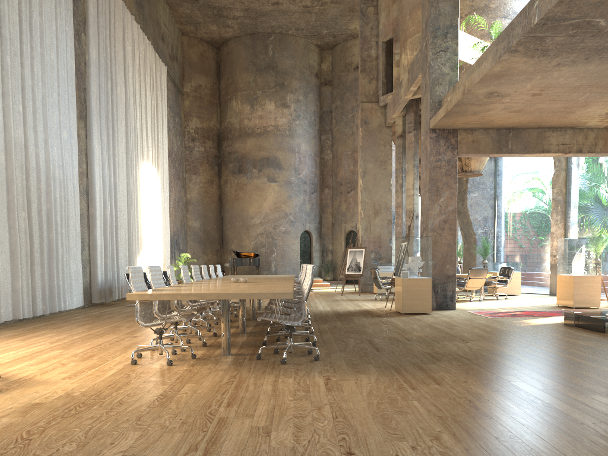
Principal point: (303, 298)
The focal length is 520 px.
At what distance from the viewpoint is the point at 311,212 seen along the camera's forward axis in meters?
25.3

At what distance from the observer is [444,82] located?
11.0m

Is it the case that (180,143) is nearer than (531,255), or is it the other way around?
(180,143)

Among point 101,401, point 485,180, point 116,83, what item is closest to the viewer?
point 101,401

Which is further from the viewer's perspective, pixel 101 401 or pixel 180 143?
pixel 180 143

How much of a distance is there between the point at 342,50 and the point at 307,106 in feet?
10.5

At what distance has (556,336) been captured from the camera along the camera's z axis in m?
7.17

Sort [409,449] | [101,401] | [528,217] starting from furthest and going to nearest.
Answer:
[528,217] > [101,401] > [409,449]

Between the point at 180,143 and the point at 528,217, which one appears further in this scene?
the point at 528,217

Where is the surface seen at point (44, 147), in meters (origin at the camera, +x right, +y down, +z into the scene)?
(-5.16, -3.00, 10.36)

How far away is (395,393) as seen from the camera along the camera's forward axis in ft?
13.6

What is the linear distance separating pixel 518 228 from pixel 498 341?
28247mm

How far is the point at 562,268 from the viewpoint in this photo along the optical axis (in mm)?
57605

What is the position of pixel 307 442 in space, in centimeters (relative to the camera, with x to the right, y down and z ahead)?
(2, 84, 303)

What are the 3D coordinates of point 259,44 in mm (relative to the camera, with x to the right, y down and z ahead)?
(-2025, -11617, 23889)

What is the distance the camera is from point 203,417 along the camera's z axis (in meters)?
3.55

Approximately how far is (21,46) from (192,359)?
762 centimetres

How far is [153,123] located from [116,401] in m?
16.4

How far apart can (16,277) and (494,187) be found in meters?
14.6

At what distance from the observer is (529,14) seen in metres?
6.31

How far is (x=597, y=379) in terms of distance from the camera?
15.1 feet

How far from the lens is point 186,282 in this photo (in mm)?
8066

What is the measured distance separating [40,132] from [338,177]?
17.1 m
